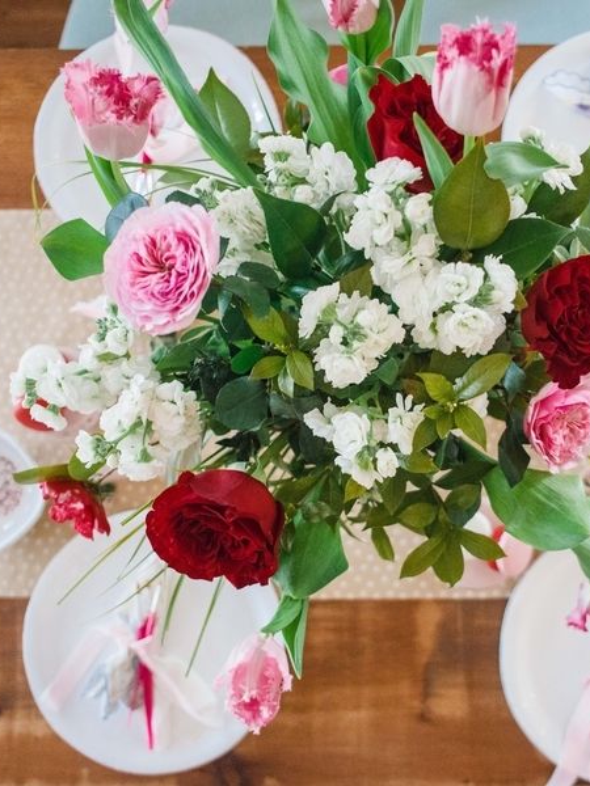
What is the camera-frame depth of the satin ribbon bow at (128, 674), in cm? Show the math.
Edge pixels: (84, 635), (163, 746)
True size across the view: about 13.7 cm
Size in the image = sqrt((163 - 84)^2 + (746 - 635)^2) = 136 px
Focal length: about 900 px
Depth = focal length * true size / size in the image = 900 * 13.7 / 136 = 90.7 cm
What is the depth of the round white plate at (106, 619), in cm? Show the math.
Edge pixels: (138, 514), (138, 775)
True size across the view: about 26.6 cm
Size in the image = 775 - 514 = 261 px
Depth = focal length * true size / size in the image = 900 * 26.6 / 261 = 91.7 cm
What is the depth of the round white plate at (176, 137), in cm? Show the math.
Edge pixels: (35, 181), (259, 70)
True size across the view: about 26.5 cm
Size in the image = sqrt((259 - 35)^2 + (181 - 70)^2) = 250 px
Depth = focal length * true size / size in the image = 900 * 26.5 / 250 = 95.4 cm
